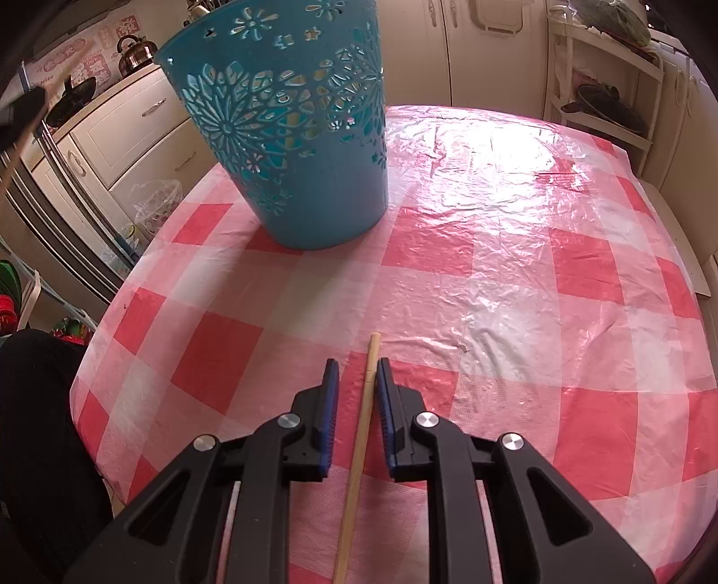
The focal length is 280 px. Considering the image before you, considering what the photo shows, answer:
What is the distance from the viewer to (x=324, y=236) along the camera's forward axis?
0.573ft

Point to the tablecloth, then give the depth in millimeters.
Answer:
(516, 279), 142 millimeters

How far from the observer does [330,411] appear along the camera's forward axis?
8.8 centimetres

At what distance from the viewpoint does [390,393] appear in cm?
9.5

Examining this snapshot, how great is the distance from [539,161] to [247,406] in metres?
0.307

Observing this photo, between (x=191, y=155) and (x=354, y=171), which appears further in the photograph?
(x=191, y=155)

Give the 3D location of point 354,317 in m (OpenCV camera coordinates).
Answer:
(-0.003, 0.009, 0.151)

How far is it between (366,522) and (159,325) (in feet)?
0.646

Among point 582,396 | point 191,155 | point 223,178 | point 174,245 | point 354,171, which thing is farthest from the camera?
point 191,155

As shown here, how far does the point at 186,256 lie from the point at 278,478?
0.739ft

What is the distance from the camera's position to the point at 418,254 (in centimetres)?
16.6

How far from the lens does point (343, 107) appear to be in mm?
107

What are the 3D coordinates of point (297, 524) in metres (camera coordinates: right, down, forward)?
(-0.028, 0.102, 0.094)

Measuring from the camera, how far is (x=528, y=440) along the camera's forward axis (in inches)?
3.76

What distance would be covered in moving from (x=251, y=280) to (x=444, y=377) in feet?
0.455

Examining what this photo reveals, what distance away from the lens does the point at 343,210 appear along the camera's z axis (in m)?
0.161

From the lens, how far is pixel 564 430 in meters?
0.092

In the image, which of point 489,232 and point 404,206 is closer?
point 489,232
